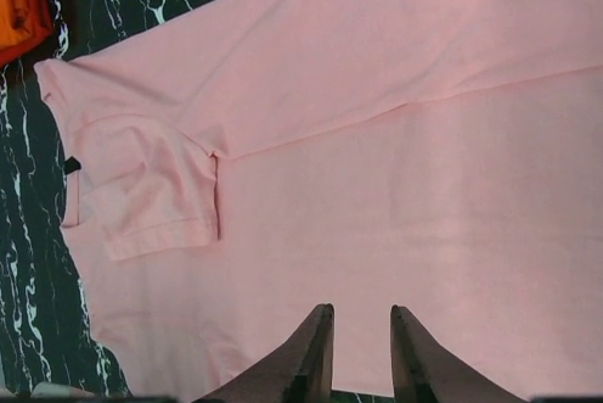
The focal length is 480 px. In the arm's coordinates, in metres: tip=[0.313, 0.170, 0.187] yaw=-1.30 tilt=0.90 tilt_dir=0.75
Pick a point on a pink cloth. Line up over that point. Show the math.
Pink cloth: at (502, 139)
Going straight down, the gripper lands at: (502, 260)
Error right in the picture ~ 0.001 m
Error up in the picture ~ 0.073 m
Picture right, in the arm's axes = (cos(yaw), sin(yaw)) = (cos(-1.30), sin(-1.30)) = (0.267, -0.964)
Picture up, in the arm's axes = (-sin(yaw), cos(yaw)) = (0.964, 0.267)
Move = error right * picture right + error up * picture up = 0.001 * (0.267, -0.964) + 0.073 * (0.964, 0.267) = (0.071, 0.019) m
Target = tip + move = (0.313, 0.170) + (0.071, 0.019) = (0.384, 0.189) m
Distance to move = sqrt(0.071**2 + 0.019**2) = 0.073 m
Lined up before the move (within 0.02 m)? 0.073 >= 0.02, so no
